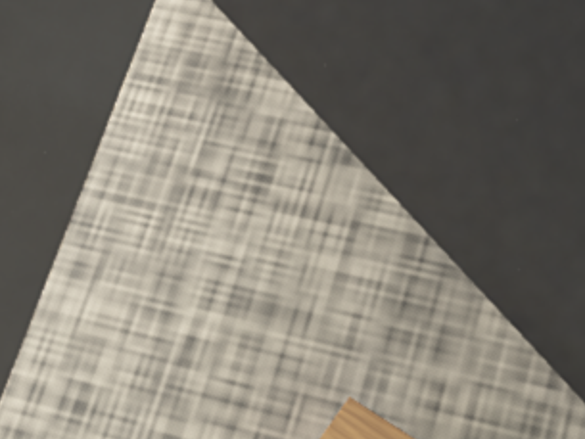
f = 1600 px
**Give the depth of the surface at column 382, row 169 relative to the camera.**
About 94.2 centimetres.

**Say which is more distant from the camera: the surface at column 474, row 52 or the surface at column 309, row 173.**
The surface at column 309, row 173.

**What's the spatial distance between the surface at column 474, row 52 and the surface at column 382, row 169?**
About 26.9 centimetres.

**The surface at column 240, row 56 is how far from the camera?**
About 101.9 centimetres.

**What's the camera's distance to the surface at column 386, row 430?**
About 85.0 centimetres.

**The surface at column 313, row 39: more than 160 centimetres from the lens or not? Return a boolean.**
False

